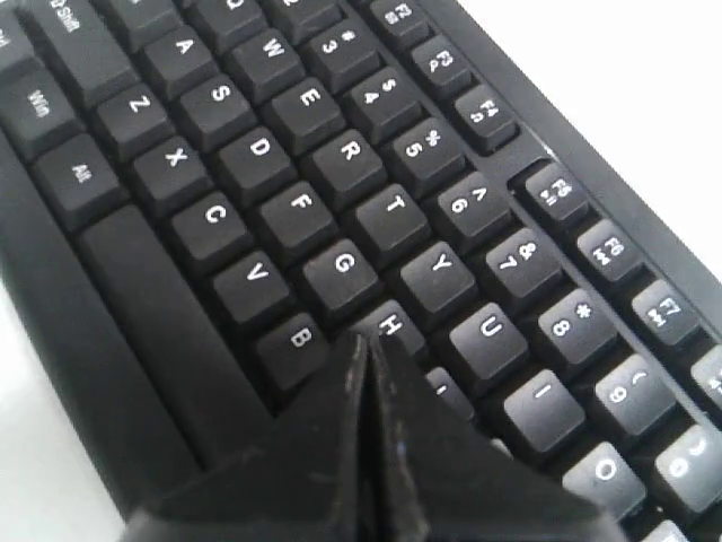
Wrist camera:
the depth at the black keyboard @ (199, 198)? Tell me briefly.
14.0 cm.
